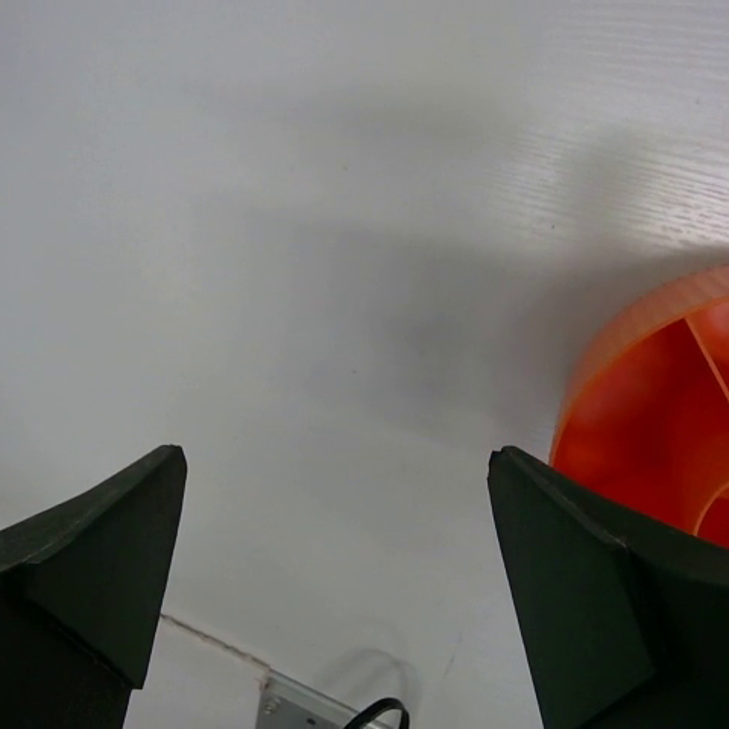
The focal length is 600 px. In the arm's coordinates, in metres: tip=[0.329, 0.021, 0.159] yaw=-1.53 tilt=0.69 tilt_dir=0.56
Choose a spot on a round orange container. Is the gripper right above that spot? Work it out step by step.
Round orange container: at (691, 418)
Where the gripper would land: (471, 329)
Gap right in the picture ≈ 0.094 m
Gap up in the picture ≈ -0.017 m
Picture right, in the arm's axes = (cos(yaw), sin(yaw)) = (cos(-1.53), sin(-1.53)) = (0.041, -0.999)
Picture up, in the arm's axes = (-sin(yaw), cos(yaw)) = (0.999, 0.041)
Move = gap right × picture right + gap up × picture up = 0.094 × (0.041, -0.999) + (-0.017) × (0.999, 0.041) = (-0.013, -0.095) m
New position = tip + move = (0.329, 0.021) + (-0.013, -0.095) = (0.316, -0.074) m
Distance to move = √((-0.013)² + (-0.095)²) = 0.096 m
Lined up (within 0.02 m)? 0.096 ≥ 0.02, so no
